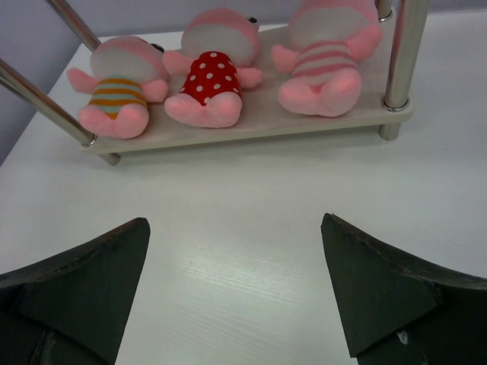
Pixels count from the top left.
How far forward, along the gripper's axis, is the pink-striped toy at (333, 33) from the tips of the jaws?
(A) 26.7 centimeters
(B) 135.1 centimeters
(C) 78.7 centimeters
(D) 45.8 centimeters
A
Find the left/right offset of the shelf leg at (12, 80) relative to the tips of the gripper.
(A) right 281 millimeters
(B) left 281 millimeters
B
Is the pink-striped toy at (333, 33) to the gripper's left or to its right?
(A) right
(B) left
A
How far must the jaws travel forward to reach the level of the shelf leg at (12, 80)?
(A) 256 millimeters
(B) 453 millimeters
A
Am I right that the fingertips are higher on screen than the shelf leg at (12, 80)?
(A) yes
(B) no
B
